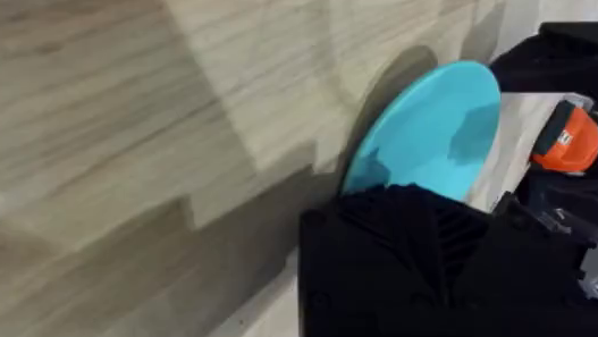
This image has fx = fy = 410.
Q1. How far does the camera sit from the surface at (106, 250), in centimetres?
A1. Roughly 10.0 centimetres from the viewpoint.

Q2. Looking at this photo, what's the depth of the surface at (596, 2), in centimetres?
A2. That's 79.2 centimetres.

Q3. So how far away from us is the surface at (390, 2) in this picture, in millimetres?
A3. That's 167 millimetres.

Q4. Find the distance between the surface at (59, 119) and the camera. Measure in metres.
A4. The camera is 0.080 metres from the surface at (59, 119).

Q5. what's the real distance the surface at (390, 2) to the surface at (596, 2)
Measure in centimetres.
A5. roughly 85.3 centimetres

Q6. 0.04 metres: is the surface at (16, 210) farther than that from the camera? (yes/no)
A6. yes

